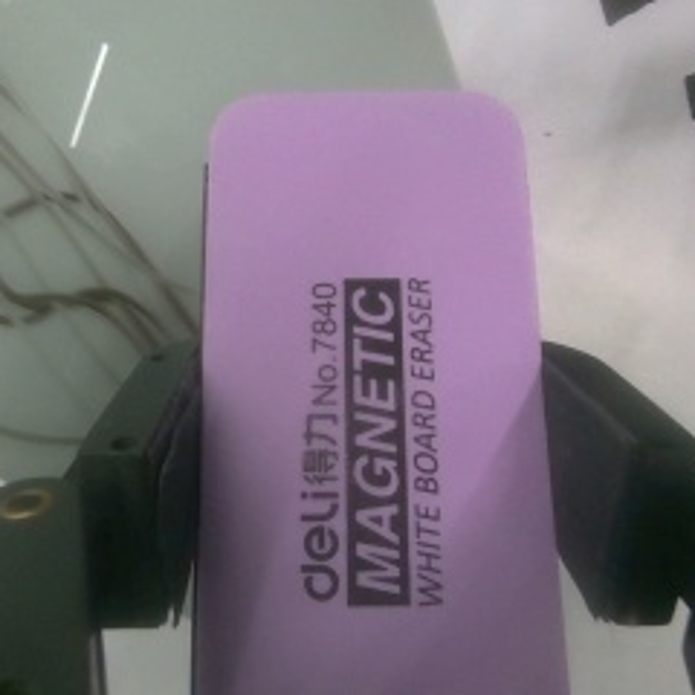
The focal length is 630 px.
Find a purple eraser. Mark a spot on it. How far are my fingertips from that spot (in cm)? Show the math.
Where the fingertips would meet: pixel (358, 389), depth ≈ 11.4 cm
Purple eraser: pixel (377, 580), depth ≈ 8.3 cm
Forward = object depth - fingertip depth = 8.3 - 11.4 = -3.1 cm
Right of the fingertips ≈ 0.0 cm
Down from the fingertips ≈ 2.3 cm
Distance = sqrt(forward^2 + right^2 + down^2) = sqrt((-3.1)^2 + 0.0^2 + 2.3^2) = 3.9 cm
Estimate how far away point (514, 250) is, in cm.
9.1
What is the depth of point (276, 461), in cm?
8.6
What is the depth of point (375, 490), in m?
0.085
